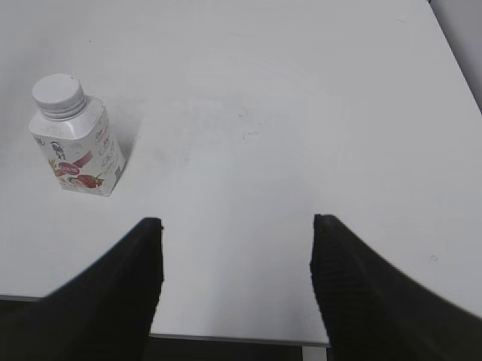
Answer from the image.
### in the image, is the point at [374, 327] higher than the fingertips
No.

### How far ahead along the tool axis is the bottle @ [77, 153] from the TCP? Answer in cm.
Moving straight along its axis, the tool tip reaches the level of the bottle @ [77, 153] after 20.5cm.

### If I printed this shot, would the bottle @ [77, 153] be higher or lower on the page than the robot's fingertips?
In the shot, the bottle @ [77, 153] appears higher than the robot's fingertips.

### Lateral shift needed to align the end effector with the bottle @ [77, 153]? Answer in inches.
The off-center distance of the bottle @ [77, 153] from the gripper centerline is 5.4in to the left.

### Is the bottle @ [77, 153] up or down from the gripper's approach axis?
For pointing at the bottle @ [77, 153], the required vertical shift in the end effector's frame is down.

